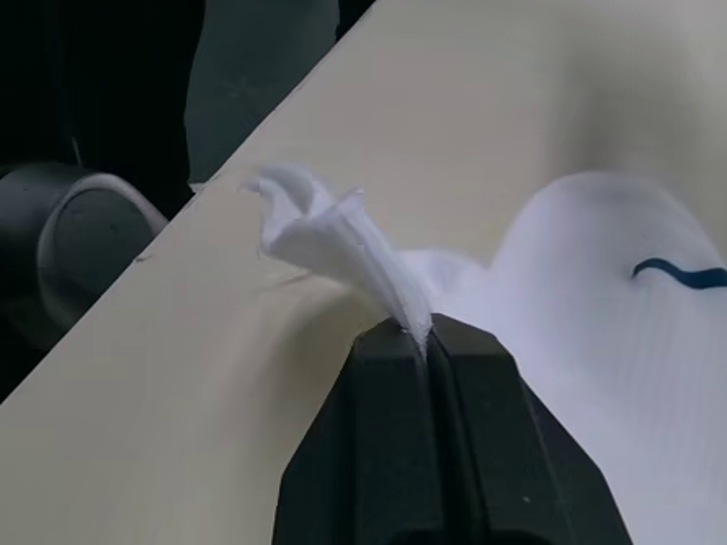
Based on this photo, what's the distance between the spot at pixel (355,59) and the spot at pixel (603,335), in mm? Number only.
144

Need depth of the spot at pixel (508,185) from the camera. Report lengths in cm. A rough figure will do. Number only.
21

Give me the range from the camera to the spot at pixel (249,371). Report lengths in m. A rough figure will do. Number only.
0.15

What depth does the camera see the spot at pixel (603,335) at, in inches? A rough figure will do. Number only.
6

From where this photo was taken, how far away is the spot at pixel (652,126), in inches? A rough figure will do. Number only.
10

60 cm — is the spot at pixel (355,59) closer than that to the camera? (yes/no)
yes

